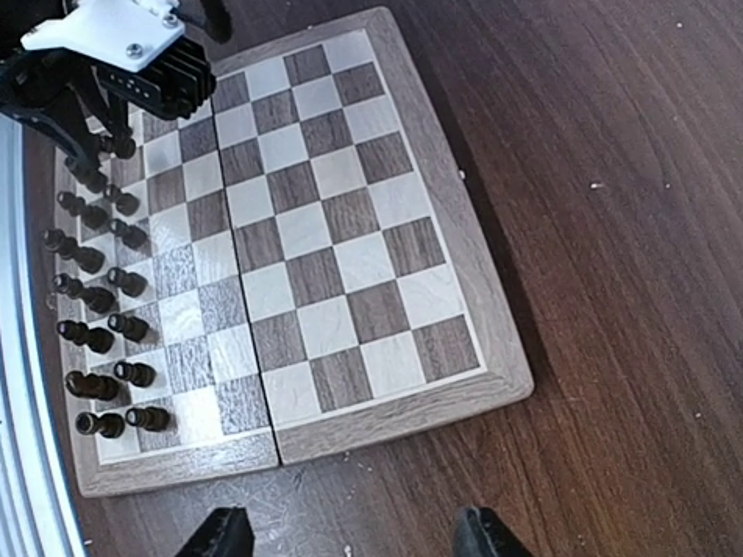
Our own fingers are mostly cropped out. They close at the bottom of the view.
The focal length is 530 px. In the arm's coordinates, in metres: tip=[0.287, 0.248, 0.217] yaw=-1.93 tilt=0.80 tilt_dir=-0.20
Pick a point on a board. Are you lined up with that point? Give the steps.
Board: pixel (323, 305)
Where the gripper would land if lowered vertically: (412, 478)
Error right in the picture ≈ -0.045 m
Error up in the picture ≈ 0.099 m
Picture right, in the arm's axes = (cos(yaw), sin(yaw)) = (cos(-1.93), sin(-1.93)) = (-0.352, -0.936)
Picture up, in the arm's axes = (-sin(yaw), cos(yaw)) = (0.936, -0.352)
Move = error right * picture right + error up * picture up = -0.045 * (-0.352, -0.936) + 0.099 * (0.936, -0.352) = (0.109, 0.007) m
Target = tip + move = (0.287, 0.248) + (0.109, 0.007) = (0.396, 0.255) m
Distance to move = sqrt(0.109^2 + 0.007^2) = 0.109 m
Lined up (within 0.02 m)? 0.109 >= 0.02, so no
